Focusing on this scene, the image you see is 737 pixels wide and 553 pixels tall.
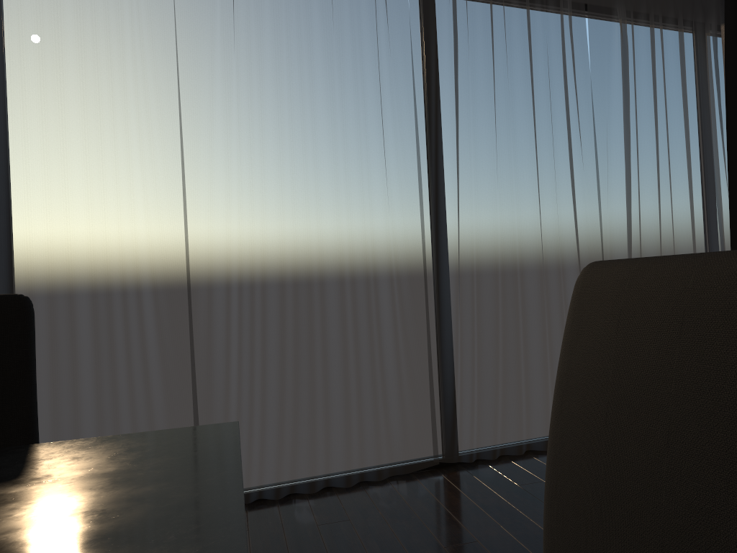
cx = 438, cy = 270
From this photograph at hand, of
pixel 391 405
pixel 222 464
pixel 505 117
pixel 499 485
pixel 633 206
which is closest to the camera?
pixel 222 464

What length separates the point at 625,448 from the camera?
2.03ft

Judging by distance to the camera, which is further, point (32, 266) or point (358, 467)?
point (358, 467)

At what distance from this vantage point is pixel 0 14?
2.47 metres

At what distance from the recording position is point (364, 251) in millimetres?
3013

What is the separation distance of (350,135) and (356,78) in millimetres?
273

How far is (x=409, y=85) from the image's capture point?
3.14m

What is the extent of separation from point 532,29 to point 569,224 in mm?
1094

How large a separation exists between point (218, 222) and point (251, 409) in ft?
2.73

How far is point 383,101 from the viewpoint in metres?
3.12

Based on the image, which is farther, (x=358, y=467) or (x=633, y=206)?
(x=633, y=206)

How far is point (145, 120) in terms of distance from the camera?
8.69 ft

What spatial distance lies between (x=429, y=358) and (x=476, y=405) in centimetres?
37

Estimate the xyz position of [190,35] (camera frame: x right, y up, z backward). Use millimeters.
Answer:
(-1072, 1015, -2741)

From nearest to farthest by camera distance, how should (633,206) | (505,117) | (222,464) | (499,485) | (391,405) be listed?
1. (222,464)
2. (499,485)
3. (391,405)
4. (505,117)
5. (633,206)

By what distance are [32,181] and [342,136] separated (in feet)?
4.27

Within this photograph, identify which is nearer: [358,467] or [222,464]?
[222,464]

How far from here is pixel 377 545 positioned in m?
2.29

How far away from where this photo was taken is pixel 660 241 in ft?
12.2

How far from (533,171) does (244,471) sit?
2.05 meters

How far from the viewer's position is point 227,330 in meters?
2.72

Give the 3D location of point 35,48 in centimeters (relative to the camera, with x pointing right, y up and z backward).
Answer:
(-162, 89, -254)

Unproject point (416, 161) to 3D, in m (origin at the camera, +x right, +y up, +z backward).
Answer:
(-0.11, 0.54, -3.14)
